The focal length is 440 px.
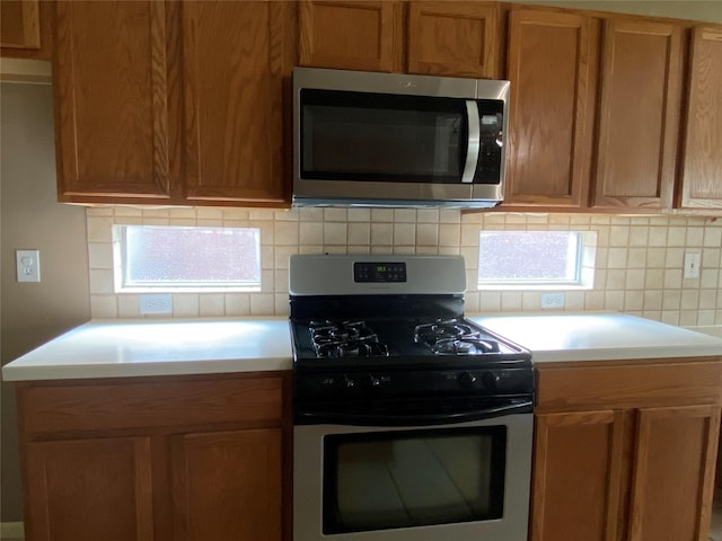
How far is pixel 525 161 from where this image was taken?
5.48 feet

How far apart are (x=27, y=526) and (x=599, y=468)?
179cm

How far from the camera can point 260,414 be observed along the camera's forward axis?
1330 millimetres

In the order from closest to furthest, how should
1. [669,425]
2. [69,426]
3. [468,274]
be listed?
1. [69,426]
2. [669,425]
3. [468,274]

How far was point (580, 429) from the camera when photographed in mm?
1502

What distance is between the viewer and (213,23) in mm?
1457

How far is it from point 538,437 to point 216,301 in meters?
1.32

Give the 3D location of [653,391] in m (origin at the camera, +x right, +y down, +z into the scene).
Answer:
(1.02, 0.42, 1.54)

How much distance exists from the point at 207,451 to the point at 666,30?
7.26 ft

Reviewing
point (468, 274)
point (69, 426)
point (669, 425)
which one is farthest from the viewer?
point (468, 274)

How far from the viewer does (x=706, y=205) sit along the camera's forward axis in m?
1.80

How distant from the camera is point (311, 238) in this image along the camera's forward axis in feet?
6.15

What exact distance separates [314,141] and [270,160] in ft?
0.58

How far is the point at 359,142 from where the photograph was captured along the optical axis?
1.48 m

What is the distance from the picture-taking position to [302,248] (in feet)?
6.14

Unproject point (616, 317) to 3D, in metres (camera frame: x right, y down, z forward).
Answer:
(1.15, 0.21, 2.00)

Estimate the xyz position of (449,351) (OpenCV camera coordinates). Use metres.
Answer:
(0.28, 0.26, 1.43)

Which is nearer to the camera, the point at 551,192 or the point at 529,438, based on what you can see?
the point at 529,438

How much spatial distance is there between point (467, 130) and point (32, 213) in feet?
5.39

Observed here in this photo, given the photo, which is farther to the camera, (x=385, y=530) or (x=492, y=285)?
(x=492, y=285)

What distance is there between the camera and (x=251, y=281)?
1.92m

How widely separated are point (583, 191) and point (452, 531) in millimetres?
1314

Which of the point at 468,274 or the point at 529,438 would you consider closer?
the point at 529,438
